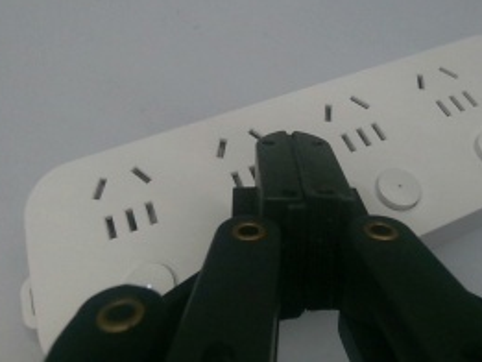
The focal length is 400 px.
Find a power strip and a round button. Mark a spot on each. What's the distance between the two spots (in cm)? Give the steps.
Power strip: pixel (159, 196), depth ≈ 12.8 cm
Round button: pixel (397, 189), depth ≈ 13.1 cm
Offset in the image plane ≈ 7.7 cm
Depth offset = 13.1 - 12.8 = 0.3 cm
Distance = √(offset in the image plane² + depth offset²) = √(7.7² + 0.3²) = 7.7 cm
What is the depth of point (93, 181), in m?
0.13
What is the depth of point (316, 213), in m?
0.08
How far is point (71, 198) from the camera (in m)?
0.13
